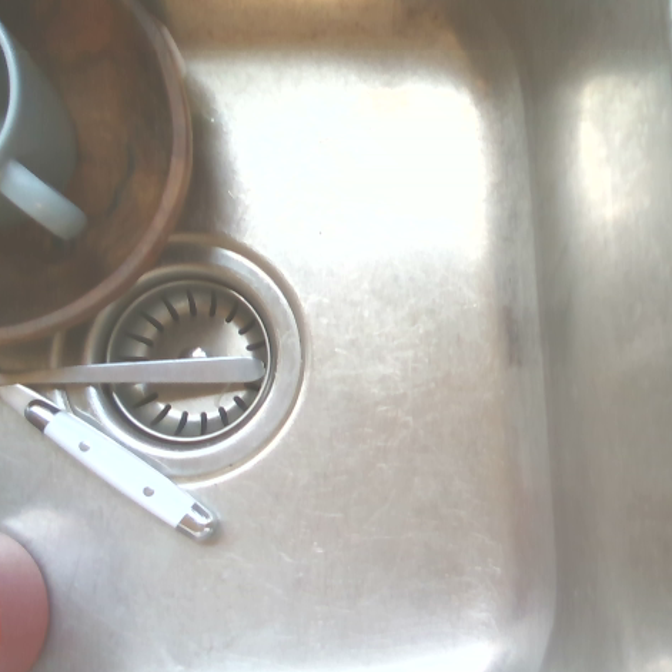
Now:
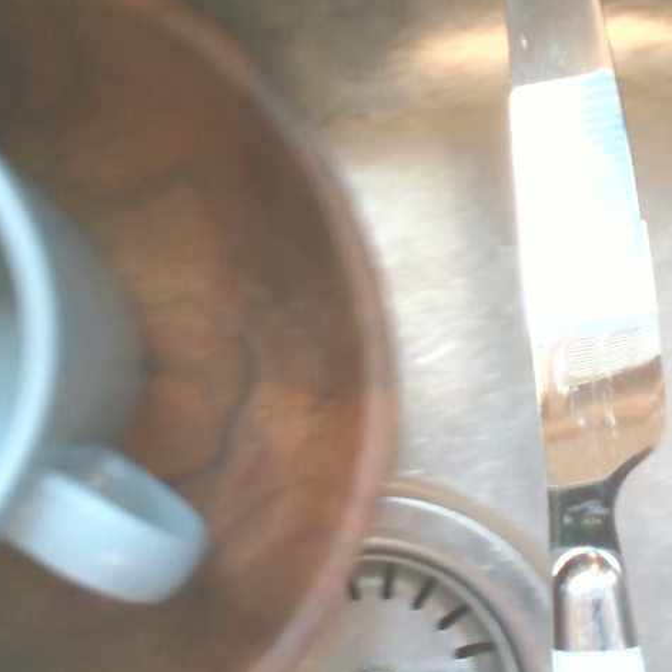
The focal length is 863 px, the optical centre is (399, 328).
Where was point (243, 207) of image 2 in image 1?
[129, 74]
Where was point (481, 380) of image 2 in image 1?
[264, 185]
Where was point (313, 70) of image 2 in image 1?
[183, 6]
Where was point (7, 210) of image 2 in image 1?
[1, 47]
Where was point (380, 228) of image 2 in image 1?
[214, 98]
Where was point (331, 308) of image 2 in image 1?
[166, 125]
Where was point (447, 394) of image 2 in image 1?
[245, 192]
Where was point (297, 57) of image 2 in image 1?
out of view
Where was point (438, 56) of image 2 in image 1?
[254, 3]
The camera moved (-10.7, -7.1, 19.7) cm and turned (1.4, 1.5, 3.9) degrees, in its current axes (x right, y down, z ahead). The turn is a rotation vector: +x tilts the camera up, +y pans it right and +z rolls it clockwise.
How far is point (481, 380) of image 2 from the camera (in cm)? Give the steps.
In image 1: (264, 185)
Lens distortion: small
Without the rotation = (264, 185) rotated by (-1.4, -1.5, -3.9) degrees = (233, 216)
Disparity in x = 233 - 481 = -248 px
Pixels from centre = 233 - 399 = -166 px
Depth = (focal length * move right - pixels from centre * move ahead) / disparity = (863 * (-10.7) - (-166) * 19.7) / (-248) = (-9234.1 - (-3270.2)) / (-248) = -5963.9 / (-248) = 24.0 cm
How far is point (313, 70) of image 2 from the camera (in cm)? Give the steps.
In image 1: (183, 6)
Lens distortion: small
Without the rotation = (183, 6) rotated by (-1.4, -1.5, -3.9) degrees = (140, 44)
Disparity in x = 140 - 313 = -173 px
Pixels from centre = 140 - 399 = -259 px
Depth = (focal length * move right - pixels from centre * move ahead) / disparity = (863 * (-10.7) - (-259) * 19.7) / (-173) = (-9234.1 - (-5102.3)) / (-173) = -4131.8 / (-173) = 23.9 cm
